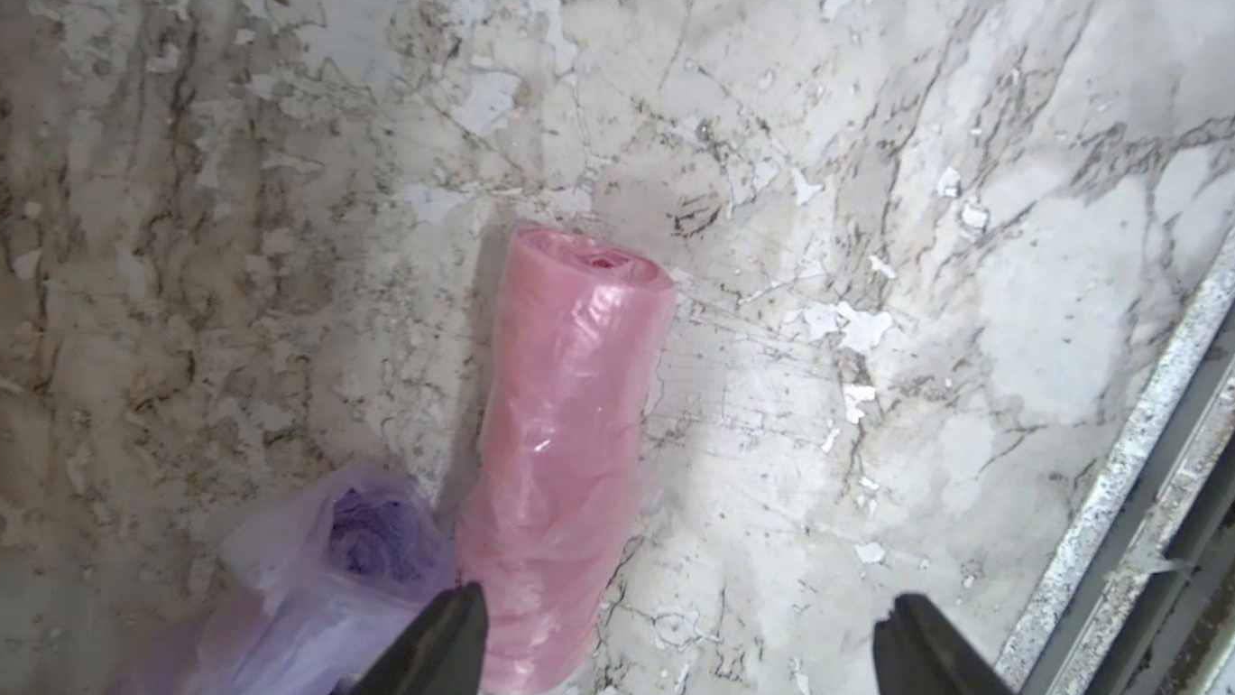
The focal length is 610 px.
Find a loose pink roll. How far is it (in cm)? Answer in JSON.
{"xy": [566, 452], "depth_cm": 12.7}
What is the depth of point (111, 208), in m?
0.154
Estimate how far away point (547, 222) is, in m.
0.149
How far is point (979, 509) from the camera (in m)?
0.160
